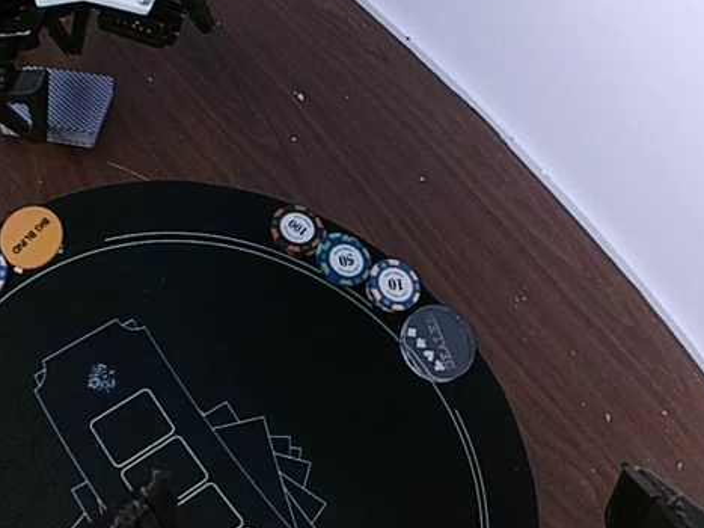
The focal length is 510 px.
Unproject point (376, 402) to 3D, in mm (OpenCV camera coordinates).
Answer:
(16, 96, 349)

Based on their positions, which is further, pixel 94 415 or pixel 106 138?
pixel 106 138

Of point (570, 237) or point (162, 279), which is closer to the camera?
point (162, 279)

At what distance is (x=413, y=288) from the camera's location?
38.3cm

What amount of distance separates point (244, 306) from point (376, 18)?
0.40 meters

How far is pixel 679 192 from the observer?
437 mm

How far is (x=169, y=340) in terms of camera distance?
32.2 cm

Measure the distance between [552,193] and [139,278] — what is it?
0.42 meters

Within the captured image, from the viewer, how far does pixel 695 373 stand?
1.558 ft

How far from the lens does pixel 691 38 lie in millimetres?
359

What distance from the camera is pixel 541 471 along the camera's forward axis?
0.36 metres

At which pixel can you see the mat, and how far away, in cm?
(205, 334), 33.2 cm

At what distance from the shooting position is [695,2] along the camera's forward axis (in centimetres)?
33.8

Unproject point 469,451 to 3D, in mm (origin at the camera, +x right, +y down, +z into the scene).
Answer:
(84, 138, 352)

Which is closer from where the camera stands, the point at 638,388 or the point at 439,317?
the point at 439,317

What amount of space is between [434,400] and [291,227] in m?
0.17

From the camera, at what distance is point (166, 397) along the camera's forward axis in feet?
1.00

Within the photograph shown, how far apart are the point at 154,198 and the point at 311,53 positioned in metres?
0.24
